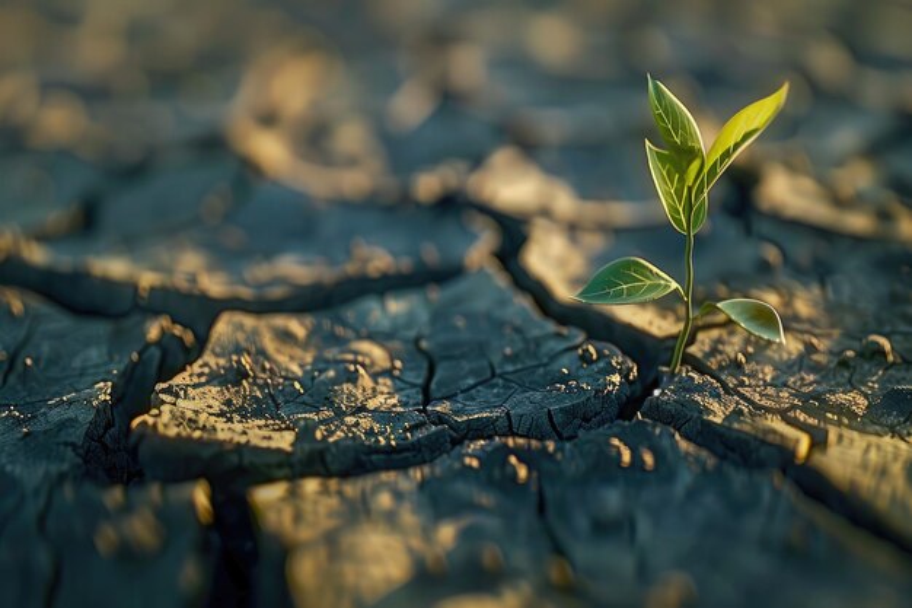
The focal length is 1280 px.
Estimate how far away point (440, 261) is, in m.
0.450
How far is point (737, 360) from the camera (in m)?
0.370
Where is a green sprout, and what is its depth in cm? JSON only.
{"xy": [688, 215], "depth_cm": 34.4}
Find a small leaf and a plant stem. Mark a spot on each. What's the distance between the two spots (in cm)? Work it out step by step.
Small leaf: at (739, 136), depth: about 32.4 cm
Plant stem: at (686, 305), depth: about 35.6 cm
Difference in the image plane: about 4.3 cm
Depth difference = 35.6 - 32.4 = 3.2 cm
Straight-line distance = sqrt(difference in the image plane^2 + depth difference^2) = sqrt(4.3^2 + 3.2^2) = 5.4 cm
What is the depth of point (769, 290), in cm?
41.6
